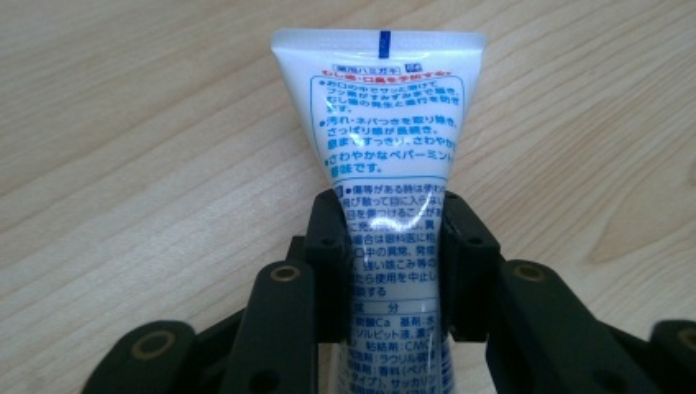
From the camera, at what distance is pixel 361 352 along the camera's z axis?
80 millimetres

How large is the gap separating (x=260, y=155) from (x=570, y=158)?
0.394 feet

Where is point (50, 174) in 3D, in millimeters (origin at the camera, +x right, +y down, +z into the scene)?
(-102, -7, 121)

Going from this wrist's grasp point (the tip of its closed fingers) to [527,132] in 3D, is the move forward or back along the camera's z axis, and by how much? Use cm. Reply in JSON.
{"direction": "forward", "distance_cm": 2.7}

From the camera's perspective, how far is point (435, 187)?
83 mm

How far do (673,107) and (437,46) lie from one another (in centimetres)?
12.4

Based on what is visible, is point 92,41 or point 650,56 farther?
point 650,56

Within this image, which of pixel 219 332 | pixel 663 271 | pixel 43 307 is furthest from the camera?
pixel 663 271

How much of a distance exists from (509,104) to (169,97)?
0.129m

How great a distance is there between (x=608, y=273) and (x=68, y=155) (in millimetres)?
203

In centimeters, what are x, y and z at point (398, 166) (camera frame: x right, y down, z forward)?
(1.2, -0.7, 8.3)

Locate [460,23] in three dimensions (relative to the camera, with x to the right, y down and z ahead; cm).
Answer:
(4.6, -6.9, 14.2)

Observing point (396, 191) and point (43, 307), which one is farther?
point (43, 307)

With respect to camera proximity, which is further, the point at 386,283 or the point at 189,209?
the point at 189,209

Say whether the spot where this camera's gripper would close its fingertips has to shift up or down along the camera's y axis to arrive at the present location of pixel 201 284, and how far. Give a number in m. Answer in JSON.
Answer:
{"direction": "down", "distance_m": 0.024}

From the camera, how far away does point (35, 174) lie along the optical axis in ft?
0.397

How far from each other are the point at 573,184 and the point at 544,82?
0.042 metres

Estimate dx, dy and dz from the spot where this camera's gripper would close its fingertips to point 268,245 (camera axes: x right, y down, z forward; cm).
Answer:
(-3.8, 1.1, 1.3)

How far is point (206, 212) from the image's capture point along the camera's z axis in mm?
125

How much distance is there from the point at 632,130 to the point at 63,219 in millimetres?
217

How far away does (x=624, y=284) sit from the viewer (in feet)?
0.445

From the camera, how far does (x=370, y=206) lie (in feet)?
0.266

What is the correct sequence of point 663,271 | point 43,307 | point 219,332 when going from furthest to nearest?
point 663,271, point 43,307, point 219,332

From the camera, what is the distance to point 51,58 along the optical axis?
126mm

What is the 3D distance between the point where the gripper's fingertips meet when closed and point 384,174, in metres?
0.032

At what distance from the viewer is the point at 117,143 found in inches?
4.91

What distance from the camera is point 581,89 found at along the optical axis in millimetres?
143
